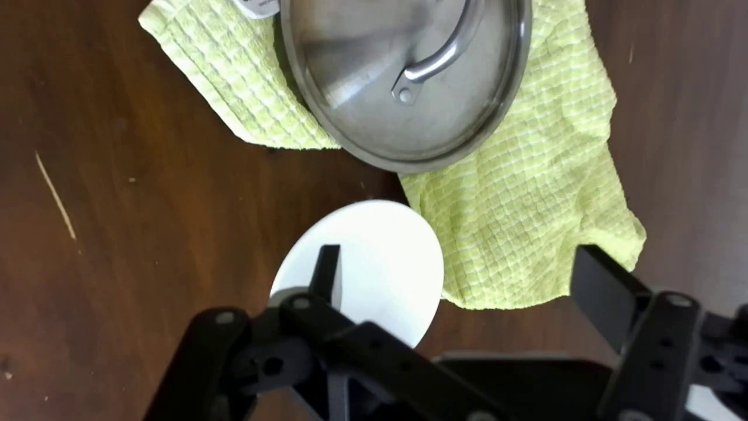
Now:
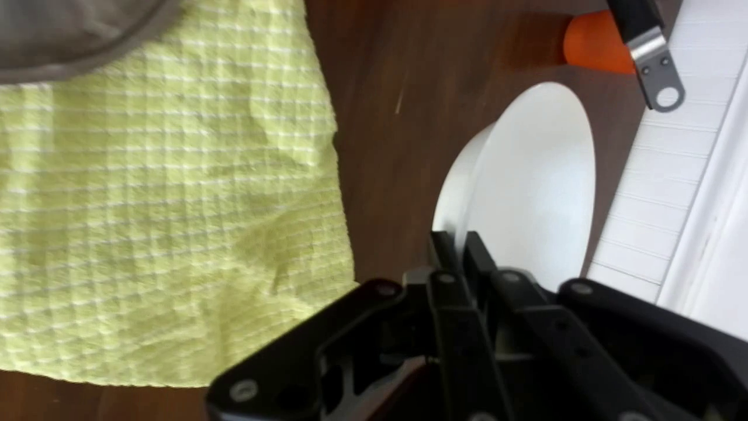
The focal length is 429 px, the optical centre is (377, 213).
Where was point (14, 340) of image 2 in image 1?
[488, 292]
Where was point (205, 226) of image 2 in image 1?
[556, 199]
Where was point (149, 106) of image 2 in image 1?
[506, 135]
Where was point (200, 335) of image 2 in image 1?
[553, 267]
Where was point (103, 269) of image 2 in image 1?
[516, 242]
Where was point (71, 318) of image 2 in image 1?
[509, 274]
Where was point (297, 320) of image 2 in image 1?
[594, 243]
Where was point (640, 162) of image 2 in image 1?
out of view
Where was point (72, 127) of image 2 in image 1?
[478, 165]
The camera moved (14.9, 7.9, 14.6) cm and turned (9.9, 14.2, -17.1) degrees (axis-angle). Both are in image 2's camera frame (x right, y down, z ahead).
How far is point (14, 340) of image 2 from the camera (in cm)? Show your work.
In image 1: (488, 292)
Lens distortion: small
Corrected for the turn = (488, 292) rotated by (-9.9, -14.2, 17.1) degrees = (344, 383)
Shift in x = 344 − 14 = 330 px
Pixels from centre = 344 − 377 = -33 px
Depth = (focal length × move right − pixels from centre × move ahead) ÷ shift = (429 × 14.9 − (-33) × 14.6) ÷ 330 = (6392.1 − (-481.8)) ÷ 330 = 6873.9 ÷ 330 = 20.8 cm
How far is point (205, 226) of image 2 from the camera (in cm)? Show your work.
In image 1: (556, 199)
Lens distortion: small
Corrected for the turn = (556, 199) rotated by (-9.9, -14.2, 17.1) degrees = (430, 307)
Shift in x = 430 − 205 = 225 px
Pixels from centre = 430 − 377 = 53 px
Depth = (focal length × move right − pixels from centre × move ahead) ÷ shift = (429 × 14.9 − 53 × 14.6) ÷ 225 = (6392.1 − 773.8) ÷ 225 = 5618.3 ÷ 225 = 25.0 cm
